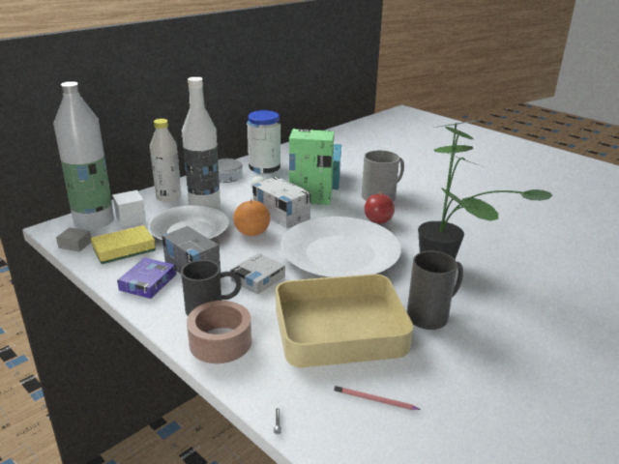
Q1. dist the bottle at 82,160 to the can at 229,170? Use m. Round it.
A1. Looks like 0.4 m.

Q2. Checking: how far is pixel 393,346 from pixel 260,152? Use m. Round it.
A2. approx 0.8 m

Q3. Depth reading at the jar at 264,142? Use m. Round it.
A3. Estimated at 1.5 m.

Q4. Figure out whether pixel 393,346 or the block at 129,208 is nearer the camera.
A4. Pixel 393,346 is nearer the lens.

Q5. Determine whether the bottle at 82,160 or the can at 229,170 is closer to the camera.
A5. The bottle is nearer the lens.

Q6. Tell me the distance from the camera to pixel 260,152. Use m. Round it.
A6. The depth is 1.5 m.

